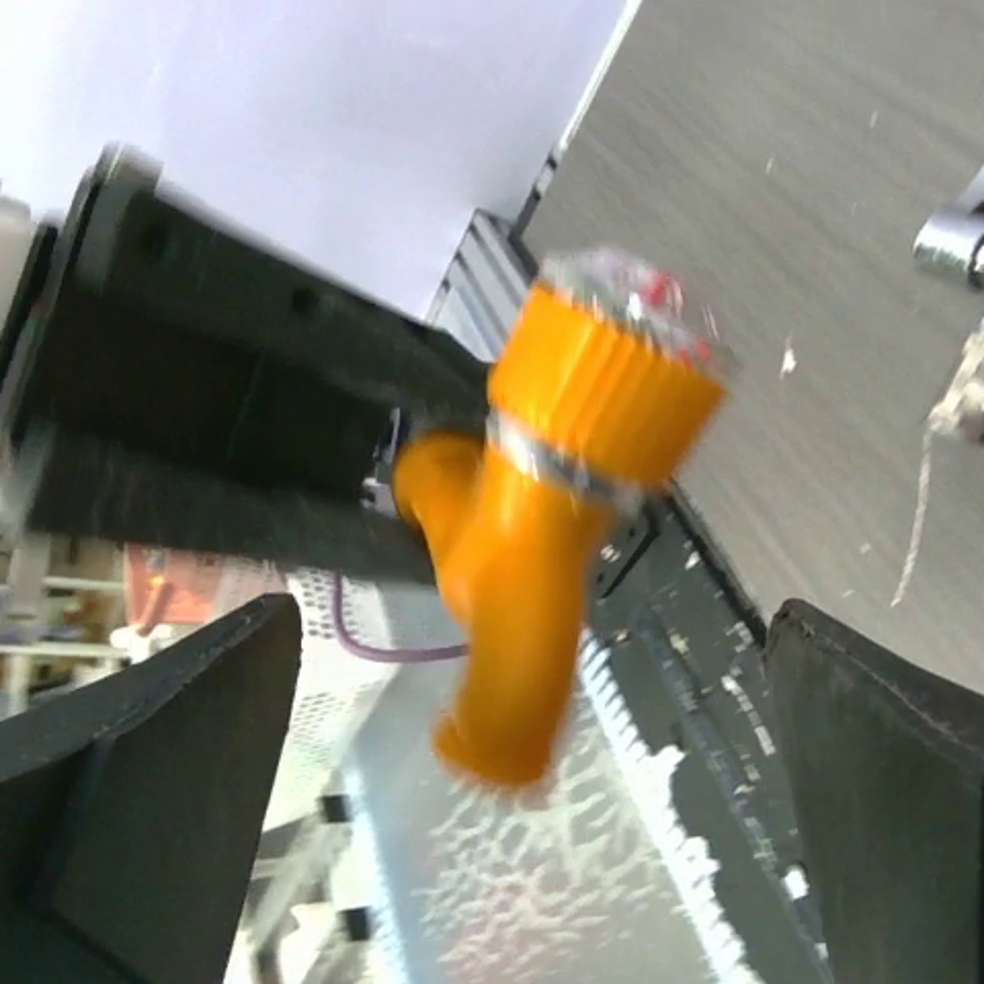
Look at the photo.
[request] Which way, right or left in the camera view, would the orange-yellow faucet seen at <607, 380> need to slide to close the horizontal gap with the shiny silver faucet seen at <968, 247>?
[reply] right
[request] Facing the lens head-on, would the shiny silver faucet seen at <968, 247> be off to your right or left?
[reply] left
